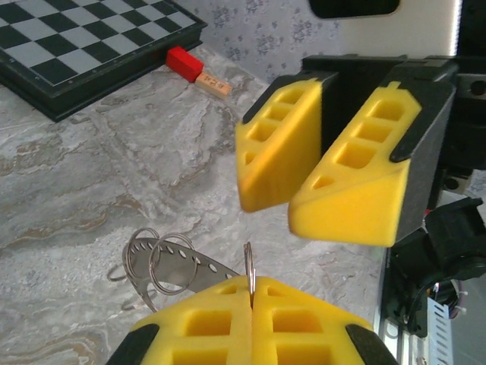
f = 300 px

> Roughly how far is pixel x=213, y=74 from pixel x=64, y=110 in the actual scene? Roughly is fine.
About 11 inches.
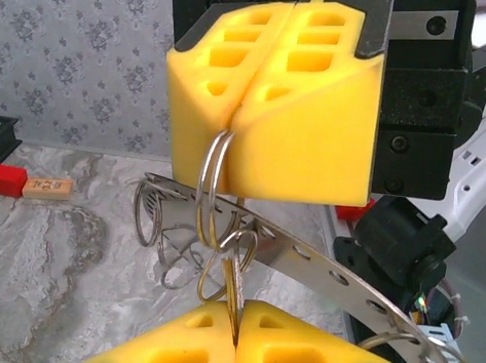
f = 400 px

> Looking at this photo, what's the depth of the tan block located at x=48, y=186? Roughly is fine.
About 21 inches.
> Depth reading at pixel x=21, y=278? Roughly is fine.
About 17 inches.
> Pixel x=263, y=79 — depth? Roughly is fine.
About 3 inches.
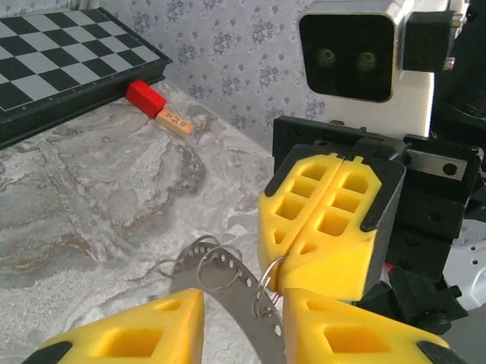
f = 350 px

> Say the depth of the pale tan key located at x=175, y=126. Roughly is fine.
About 23 inches.
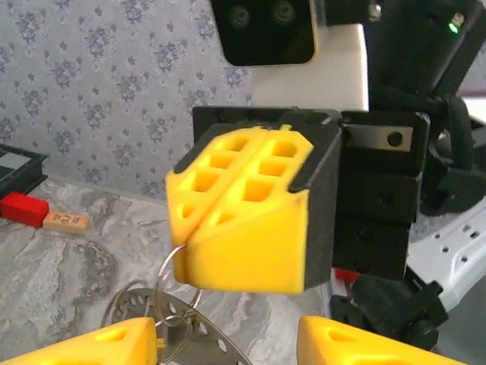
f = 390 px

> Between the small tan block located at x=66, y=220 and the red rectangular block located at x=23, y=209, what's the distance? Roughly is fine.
About 2 inches.
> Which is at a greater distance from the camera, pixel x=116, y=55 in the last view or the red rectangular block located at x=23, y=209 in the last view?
Pixel x=116, y=55 in the last view.
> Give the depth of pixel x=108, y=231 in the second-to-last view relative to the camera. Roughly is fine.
About 16 inches.
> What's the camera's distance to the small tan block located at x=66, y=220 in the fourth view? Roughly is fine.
About 22 inches.
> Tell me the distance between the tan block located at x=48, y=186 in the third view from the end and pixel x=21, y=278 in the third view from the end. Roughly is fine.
About 6 inches.
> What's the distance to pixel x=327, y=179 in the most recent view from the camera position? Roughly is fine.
About 5 inches.
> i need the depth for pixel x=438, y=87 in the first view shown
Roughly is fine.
About 4 inches.
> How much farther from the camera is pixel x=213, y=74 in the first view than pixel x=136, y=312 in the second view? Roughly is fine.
6 inches.
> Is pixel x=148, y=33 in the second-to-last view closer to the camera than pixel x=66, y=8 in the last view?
No.
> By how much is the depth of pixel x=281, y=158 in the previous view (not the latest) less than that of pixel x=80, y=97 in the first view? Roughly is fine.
8 inches.
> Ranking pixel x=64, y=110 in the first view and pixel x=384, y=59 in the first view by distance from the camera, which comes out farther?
Pixel x=64, y=110 in the first view.
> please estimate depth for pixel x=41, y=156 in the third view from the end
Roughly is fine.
About 24 inches.
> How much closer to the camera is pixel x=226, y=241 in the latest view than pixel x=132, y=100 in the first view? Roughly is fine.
14 inches.
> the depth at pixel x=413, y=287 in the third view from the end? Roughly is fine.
About 16 inches.
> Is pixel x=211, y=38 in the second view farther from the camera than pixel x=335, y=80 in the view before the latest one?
No.
